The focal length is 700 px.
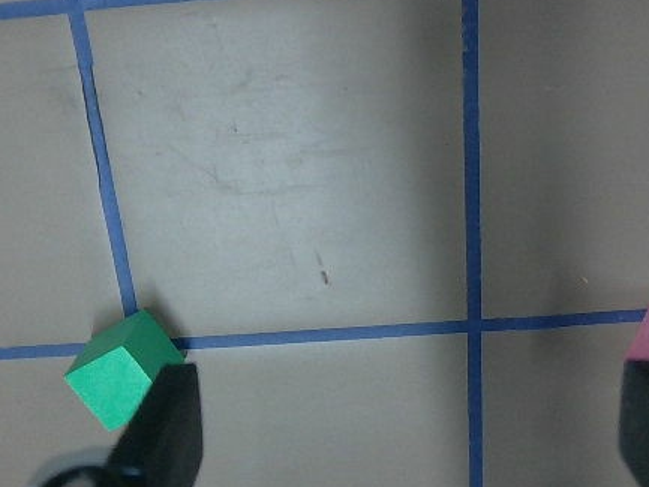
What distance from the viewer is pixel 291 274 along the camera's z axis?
0.479 m

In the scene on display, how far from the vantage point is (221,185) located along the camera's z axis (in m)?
0.457

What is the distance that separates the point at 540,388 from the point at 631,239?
12.6cm

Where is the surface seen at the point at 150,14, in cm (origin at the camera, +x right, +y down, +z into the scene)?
(-10.4, -13.8, 41.9)

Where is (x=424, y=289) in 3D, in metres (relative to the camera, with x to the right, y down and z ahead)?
(0.068, 0.032, 0.478)

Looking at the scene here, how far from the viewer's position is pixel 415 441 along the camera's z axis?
52.5 cm

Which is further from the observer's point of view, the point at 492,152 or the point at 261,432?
the point at 261,432

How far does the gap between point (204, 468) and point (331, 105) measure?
0.293 m

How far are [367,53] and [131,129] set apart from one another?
0.157 metres

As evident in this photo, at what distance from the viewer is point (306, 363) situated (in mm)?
504

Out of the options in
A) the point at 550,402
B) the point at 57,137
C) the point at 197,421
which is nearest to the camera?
the point at 197,421

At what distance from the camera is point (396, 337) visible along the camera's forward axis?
493 millimetres

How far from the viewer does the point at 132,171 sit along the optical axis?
457mm

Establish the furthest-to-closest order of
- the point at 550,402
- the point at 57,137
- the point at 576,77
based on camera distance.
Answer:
the point at 550,402
the point at 57,137
the point at 576,77

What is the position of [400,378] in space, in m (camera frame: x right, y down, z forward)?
(0.055, 0.096, 0.505)

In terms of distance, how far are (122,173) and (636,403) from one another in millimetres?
383

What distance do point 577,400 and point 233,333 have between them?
0.252 m

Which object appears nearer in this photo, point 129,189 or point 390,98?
point 390,98

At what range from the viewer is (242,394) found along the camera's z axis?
0.517 m

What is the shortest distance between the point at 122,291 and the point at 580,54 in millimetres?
337

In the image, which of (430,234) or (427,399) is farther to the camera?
(427,399)

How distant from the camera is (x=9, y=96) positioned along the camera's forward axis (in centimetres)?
44.3

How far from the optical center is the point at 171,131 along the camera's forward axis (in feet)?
1.462
